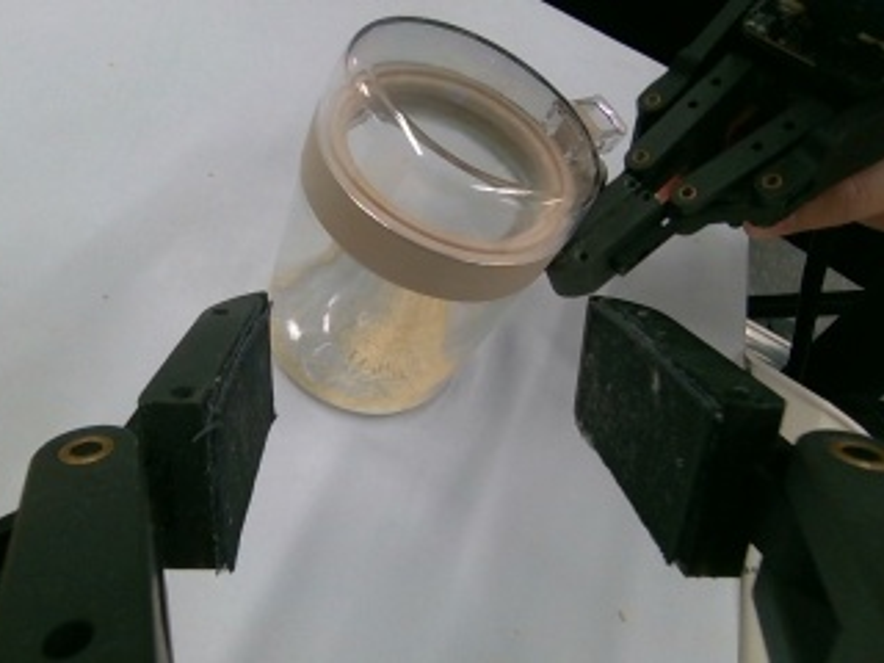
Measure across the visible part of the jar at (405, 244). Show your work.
Physical size ≈ 13.0 cm
Edge pixels: (324, 401), (506, 54)
Size in pixels = √((506 − 324)² + (401 − 54)²) = 392 px
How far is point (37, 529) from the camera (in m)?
0.06
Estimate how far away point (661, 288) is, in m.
0.31
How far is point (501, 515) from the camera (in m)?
0.21
